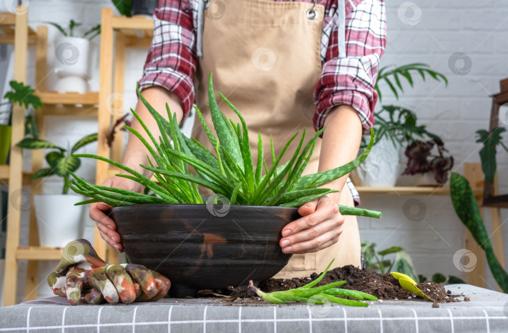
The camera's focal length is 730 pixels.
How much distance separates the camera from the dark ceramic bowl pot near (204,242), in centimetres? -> 108.6 centimetres
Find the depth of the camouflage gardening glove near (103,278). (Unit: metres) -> 1.051 metres
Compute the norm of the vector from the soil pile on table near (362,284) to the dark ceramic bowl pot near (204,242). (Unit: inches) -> 11.1 inches
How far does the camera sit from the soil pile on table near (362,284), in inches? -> 46.9 inches
